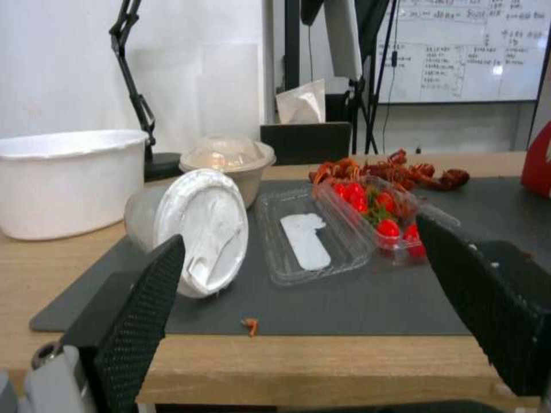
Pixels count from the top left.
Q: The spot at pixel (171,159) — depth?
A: About 663 millimetres.
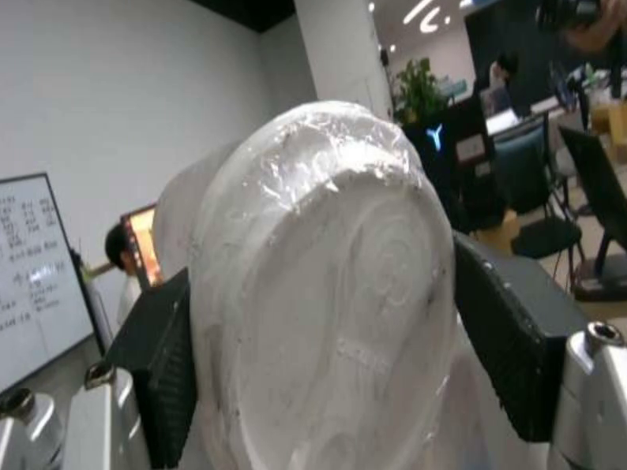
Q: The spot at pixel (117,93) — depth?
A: About 3151 millimetres.
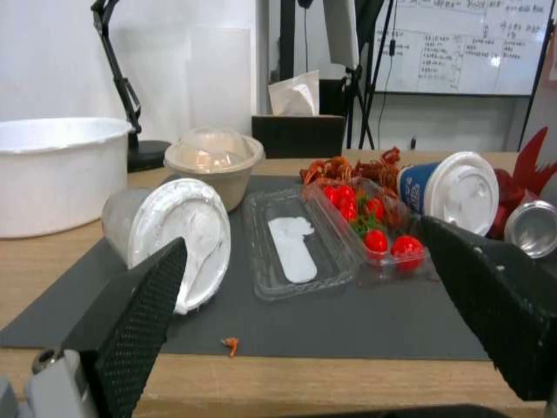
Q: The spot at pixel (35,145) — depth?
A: About 468 millimetres.
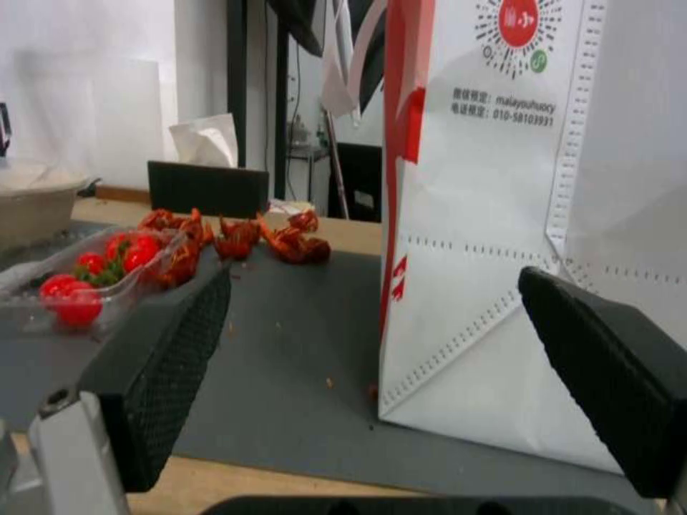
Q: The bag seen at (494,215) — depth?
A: About 192 millimetres.
